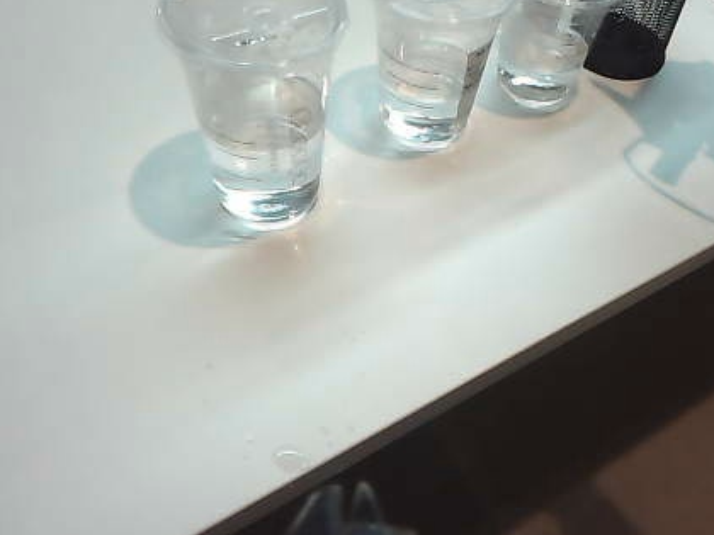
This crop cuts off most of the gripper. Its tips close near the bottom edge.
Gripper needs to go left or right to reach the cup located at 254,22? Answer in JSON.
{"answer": "left"}
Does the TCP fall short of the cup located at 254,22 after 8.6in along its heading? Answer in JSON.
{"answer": true}
